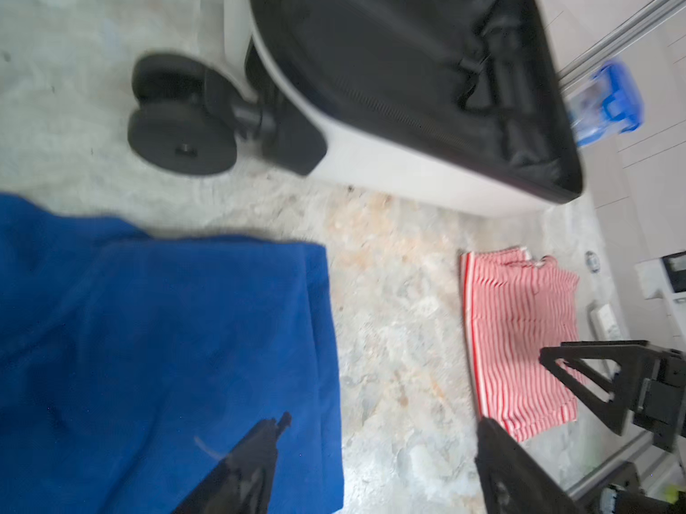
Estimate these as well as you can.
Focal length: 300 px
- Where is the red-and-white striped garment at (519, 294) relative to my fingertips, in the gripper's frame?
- Right 19 cm, down 13 cm, forward 27 cm.
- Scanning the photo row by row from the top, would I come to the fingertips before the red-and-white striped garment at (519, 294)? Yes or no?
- No.
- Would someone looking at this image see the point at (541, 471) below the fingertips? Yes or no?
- Yes.
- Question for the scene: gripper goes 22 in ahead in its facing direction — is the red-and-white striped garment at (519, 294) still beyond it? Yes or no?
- No.
